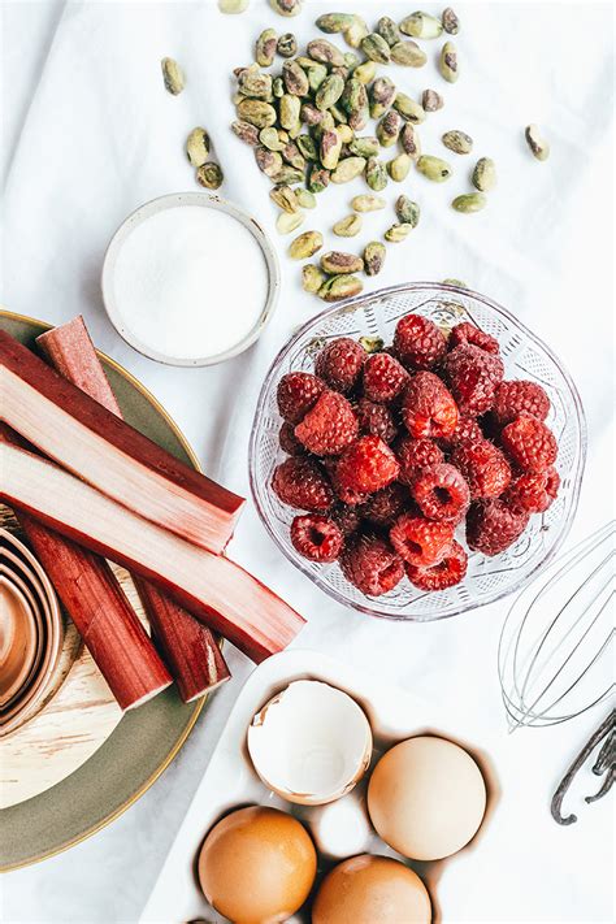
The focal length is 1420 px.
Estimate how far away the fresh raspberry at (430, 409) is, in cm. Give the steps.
Endpoints: (428, 371), (428, 438)
True span: about 2.4 cm
Span in pixels = 438 - 371 = 67 px
Depth = focal length * true span / span in pixels = 1420 * 2.4 / 67 = 50.9 cm
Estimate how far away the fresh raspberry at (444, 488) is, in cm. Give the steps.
Endpoints: (410, 492), (470, 492)
True span: about 2.1 cm
Span in pixels = 470 - 410 = 60 px
Depth = focal length * true span / span in pixels = 1420 * 2.1 / 60 = 49.7 cm
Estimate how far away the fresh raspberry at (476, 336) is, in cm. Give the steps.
Endpoints: (447, 336), (499, 345)
True span: about 2.0 cm
Span in pixels = sqrt((499 - 447)^2 + (345 - 336)^2) = 53 px
Depth = focal length * true span / span in pixels = 1420 * 2.0 / 53 = 53.6 cm
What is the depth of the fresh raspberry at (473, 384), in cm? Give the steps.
Endpoints: (472, 344), (472, 416)
True span: about 2.6 cm
Span in pixels = 416 - 344 = 72 px
Depth = focal length * true span / span in pixels = 1420 * 2.6 / 72 = 51.3 cm
